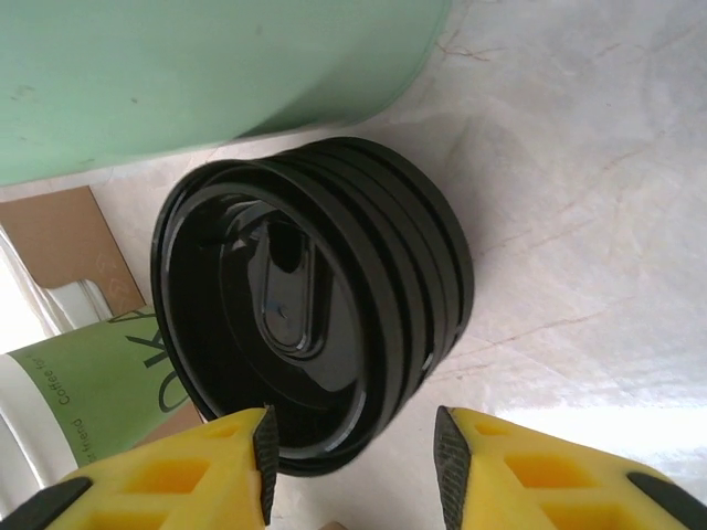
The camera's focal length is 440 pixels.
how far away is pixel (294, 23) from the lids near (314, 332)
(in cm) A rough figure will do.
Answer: 8 centimeters
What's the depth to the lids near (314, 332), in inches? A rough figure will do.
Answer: 5 inches
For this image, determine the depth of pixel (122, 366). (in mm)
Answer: 229 millimeters
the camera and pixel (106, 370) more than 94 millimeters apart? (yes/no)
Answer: Yes
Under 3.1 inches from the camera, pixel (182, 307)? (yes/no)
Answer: No
